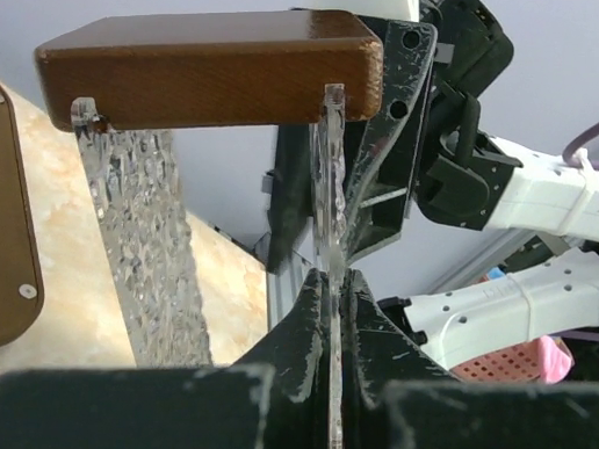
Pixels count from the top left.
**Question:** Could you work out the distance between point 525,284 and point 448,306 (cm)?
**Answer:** Approx. 7.4 cm.

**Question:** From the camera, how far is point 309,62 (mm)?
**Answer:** Approx. 110 mm.

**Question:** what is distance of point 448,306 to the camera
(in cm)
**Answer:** Approx. 45.8 cm.

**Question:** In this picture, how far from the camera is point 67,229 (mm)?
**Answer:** Approx. 466 mm.

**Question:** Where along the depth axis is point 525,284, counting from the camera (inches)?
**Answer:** Approx. 17.8 in.

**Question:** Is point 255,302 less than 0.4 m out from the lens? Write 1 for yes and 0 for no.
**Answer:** 0

